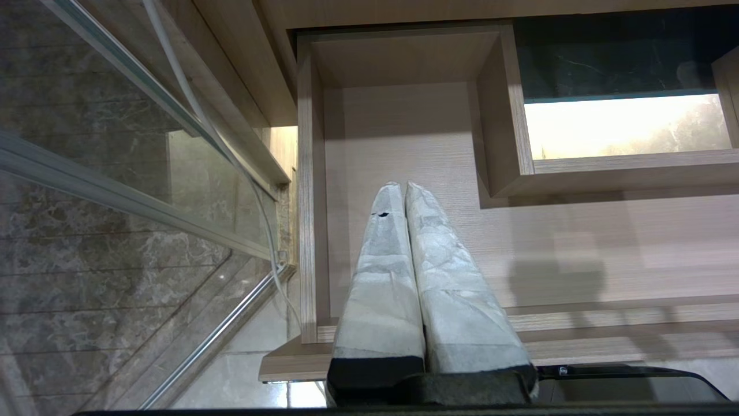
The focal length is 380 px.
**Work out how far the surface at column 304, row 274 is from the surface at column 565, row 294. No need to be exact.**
approximately 386 mm

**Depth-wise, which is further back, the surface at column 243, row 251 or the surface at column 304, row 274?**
the surface at column 243, row 251

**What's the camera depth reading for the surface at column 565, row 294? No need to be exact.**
approximately 549 mm

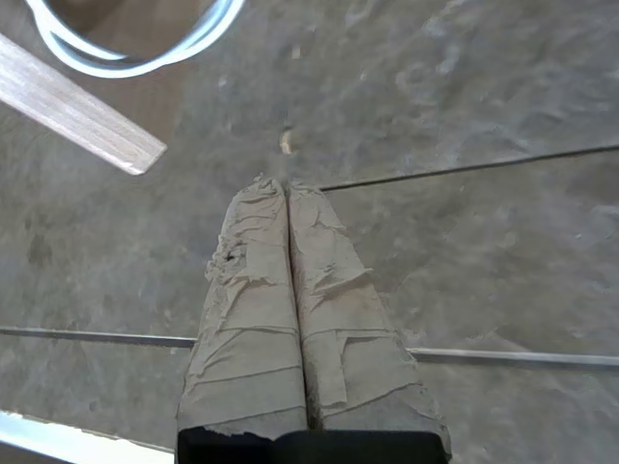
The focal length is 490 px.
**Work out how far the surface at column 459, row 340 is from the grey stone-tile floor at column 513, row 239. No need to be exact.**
approximately 49 mm

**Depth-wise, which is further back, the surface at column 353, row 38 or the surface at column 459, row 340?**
the surface at column 353, row 38

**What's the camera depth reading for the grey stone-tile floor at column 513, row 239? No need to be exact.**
approximately 224 mm

